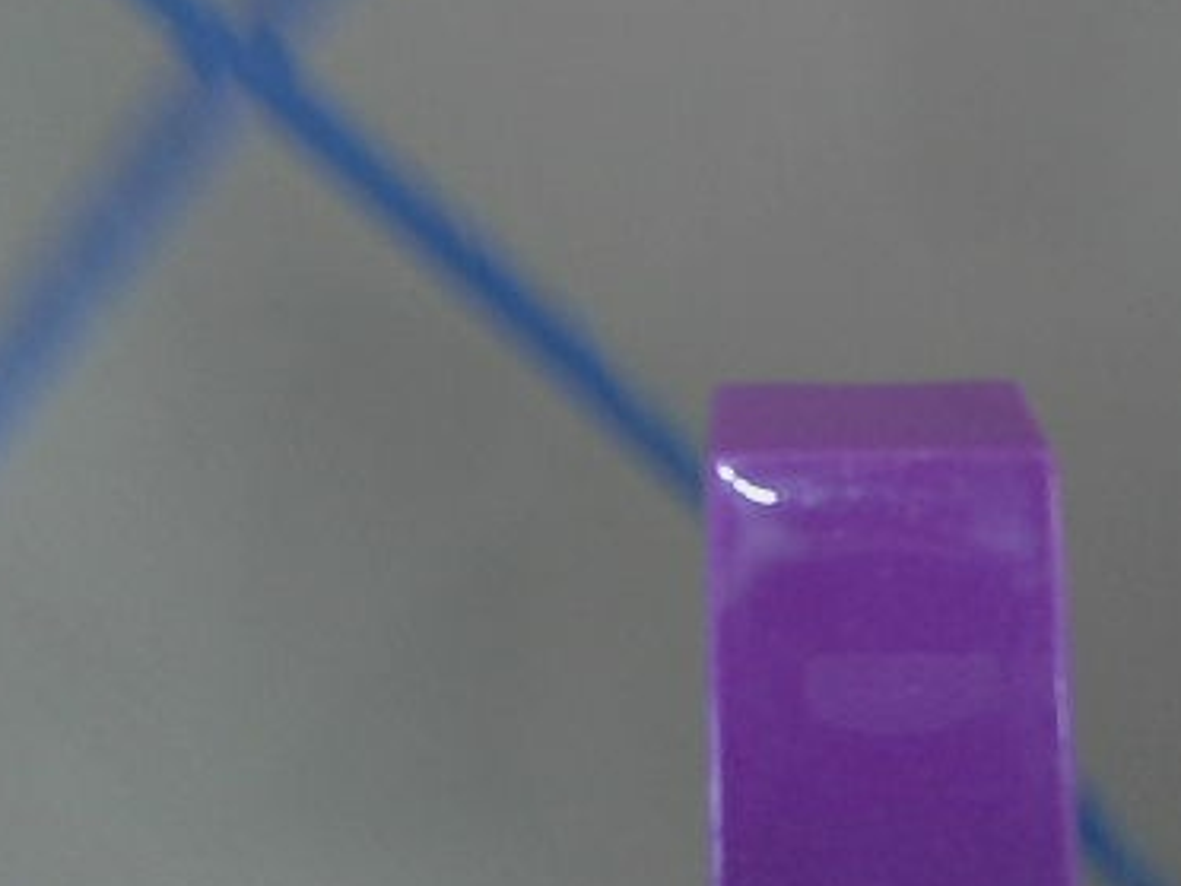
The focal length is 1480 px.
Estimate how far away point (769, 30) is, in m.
0.258
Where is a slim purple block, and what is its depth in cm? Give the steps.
Pixel: (887, 611)
Edges: (713, 682), (1065, 679)
Apparent span = √((1065 - 713)² + (682 - 679)²) = 352 px
Actual span ≈ 3.1 cm
Distance = focal length × actual span / apparent span = 1480 × 3.1 / 352 = 13.0 cm
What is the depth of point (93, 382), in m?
0.277
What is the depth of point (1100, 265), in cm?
25.9
